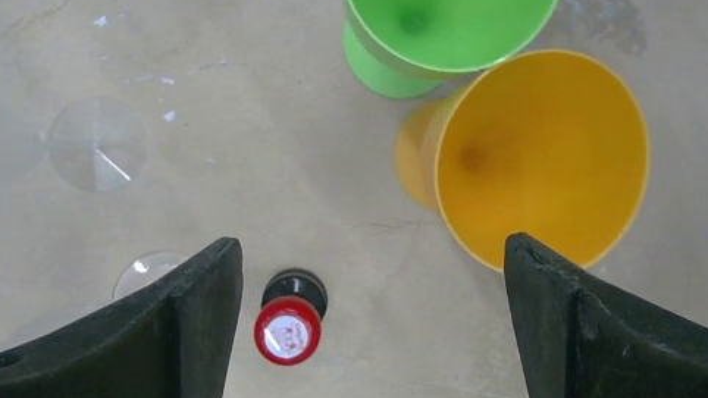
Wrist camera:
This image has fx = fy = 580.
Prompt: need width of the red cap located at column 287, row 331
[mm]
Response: 34

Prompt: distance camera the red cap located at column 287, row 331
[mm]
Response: 300

